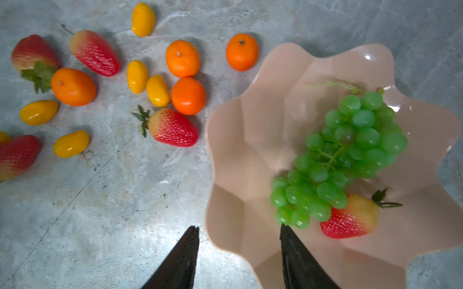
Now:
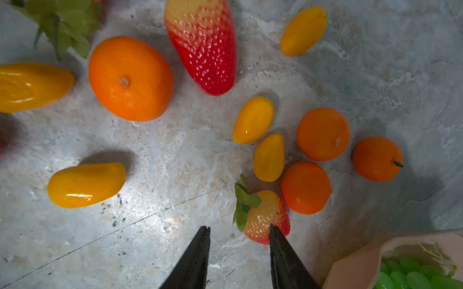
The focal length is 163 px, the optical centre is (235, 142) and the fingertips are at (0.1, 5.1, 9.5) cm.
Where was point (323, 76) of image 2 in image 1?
[178, 32]
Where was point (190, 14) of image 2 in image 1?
[80, 47]
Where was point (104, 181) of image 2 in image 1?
[75, 139]
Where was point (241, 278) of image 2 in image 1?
[190, 187]
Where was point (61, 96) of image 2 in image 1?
[56, 113]
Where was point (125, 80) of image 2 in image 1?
[60, 82]
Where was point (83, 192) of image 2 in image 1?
[69, 147]
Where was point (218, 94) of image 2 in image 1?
[112, 73]
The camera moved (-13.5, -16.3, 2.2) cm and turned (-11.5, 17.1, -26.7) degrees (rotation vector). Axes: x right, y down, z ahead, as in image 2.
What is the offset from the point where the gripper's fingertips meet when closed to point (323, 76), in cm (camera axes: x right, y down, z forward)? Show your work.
Same point in image 1: (178, 32)
Lens distortion: small
Without the rotation = (178, 32) rotated by (11.5, -17.1, 26.7) degrees = (187, -76)
Shift in y = -76 - 76 = -152 px
Pixels from centre = -76 - 142 = -218 px
Depth = (focal length × move down - pixels from centre × move ahead) / shift = (163 × (-16.3) - (-218) × 2.2) / (-152) = (-2656.9 - (-479.6)) / (-152) = -2177.3 / (-152) = 14.3 cm
Right of the camera ≈ 7.7 cm
Down from the camera ≈ -5.4 cm
From the fingertips = (right, down, depth) - fingertips = (7.7, -5.4, 14.3) - (0.1, 5.1, 9.5) = (7.6, -10.5, 4.8) cm
Between the fingers? no
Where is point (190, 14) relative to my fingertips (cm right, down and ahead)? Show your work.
Same point in image 1: (80, 47)
Lens distortion: small
Without the rotation = (80, 47) rotated by (11.5, -17.1, 26.7) degrees = (8, -198)
Shift in y = -198 - 14 = -212 px
Pixels from centre = -198 - 142 = -340 px
Depth = (focal length × move down - pixels from centre × move ahead) / shift = (163 × (-16.3) - (-340) × 2.2) / (-212) = (-2656.9 - (-748)) / (-212) = -1908.9 / (-212) = 9.0 cm
Right of the camera ≈ -2.5 cm
Down from the camera ≈ -6.7 cm
From the fingertips = (right, down, depth) - fingertips = (-2.5, -6.7, 9.0) - (0.1, 5.1, 9.5) = (-2.6, -11.8, -0.5) cm
Between the fingers? no
